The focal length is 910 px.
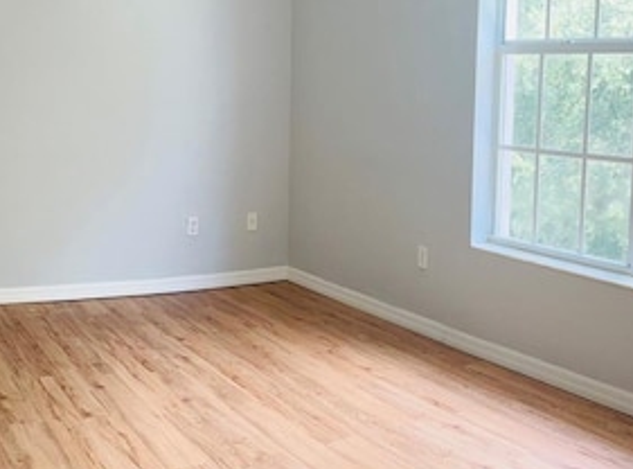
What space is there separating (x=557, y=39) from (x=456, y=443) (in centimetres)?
174

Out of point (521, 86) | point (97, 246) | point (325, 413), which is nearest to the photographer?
point (325, 413)

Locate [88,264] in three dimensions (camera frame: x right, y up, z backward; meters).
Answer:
(-1.30, -0.17, -5.07)

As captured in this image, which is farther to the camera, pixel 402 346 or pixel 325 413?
pixel 402 346

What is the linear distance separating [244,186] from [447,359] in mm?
1858

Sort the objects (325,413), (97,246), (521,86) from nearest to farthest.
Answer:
1. (325,413)
2. (521,86)
3. (97,246)

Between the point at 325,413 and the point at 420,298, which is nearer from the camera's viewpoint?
the point at 325,413

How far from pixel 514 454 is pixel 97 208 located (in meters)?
2.79

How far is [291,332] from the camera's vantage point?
4571 millimetres

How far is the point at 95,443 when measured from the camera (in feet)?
10.2

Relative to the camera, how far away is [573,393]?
3801 mm

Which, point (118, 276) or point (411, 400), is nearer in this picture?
point (411, 400)

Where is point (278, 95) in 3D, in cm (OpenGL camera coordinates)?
(-24, 84, -553)

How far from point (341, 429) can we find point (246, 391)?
0.53 m

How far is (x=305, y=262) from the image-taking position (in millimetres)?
5561

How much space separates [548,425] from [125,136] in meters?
2.78

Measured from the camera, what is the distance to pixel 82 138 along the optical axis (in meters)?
4.94

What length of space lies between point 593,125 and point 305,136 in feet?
6.64

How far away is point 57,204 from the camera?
4925mm

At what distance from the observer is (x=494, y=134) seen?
420 cm

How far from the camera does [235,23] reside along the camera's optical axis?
531cm

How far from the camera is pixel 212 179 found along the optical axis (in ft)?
17.6

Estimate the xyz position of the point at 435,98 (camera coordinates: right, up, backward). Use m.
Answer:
(0.55, 0.65, -4.40)
